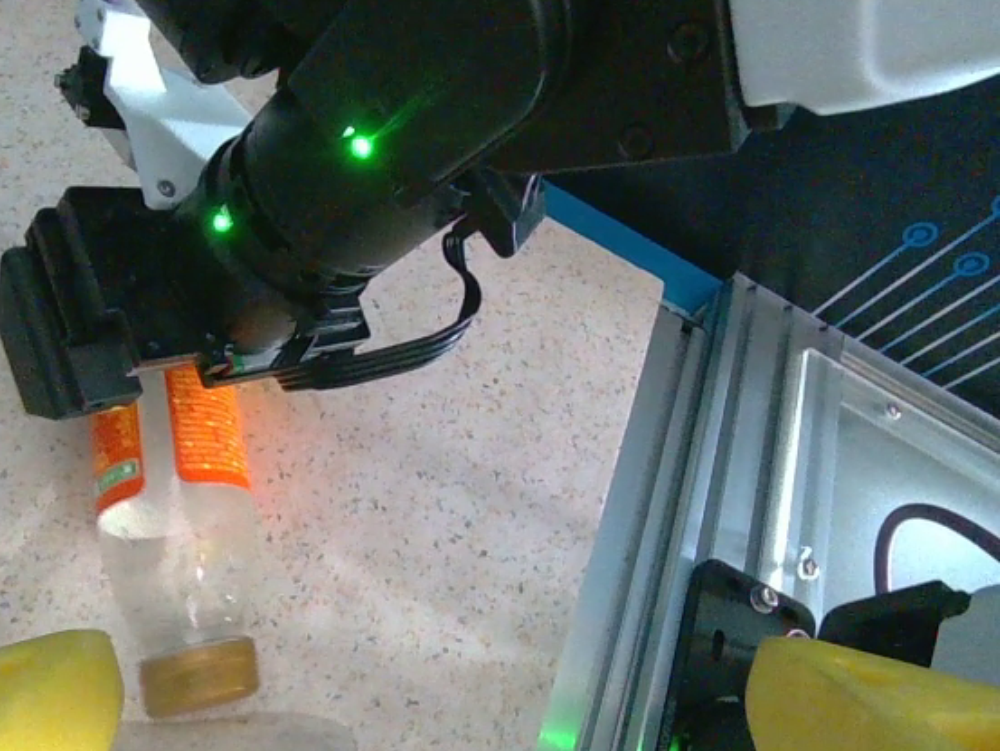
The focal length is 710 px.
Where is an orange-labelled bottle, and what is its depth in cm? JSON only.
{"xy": [178, 523], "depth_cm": 27.1}
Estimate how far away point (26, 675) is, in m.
0.076
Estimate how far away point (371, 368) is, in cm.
24.3
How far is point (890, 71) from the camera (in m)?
0.096
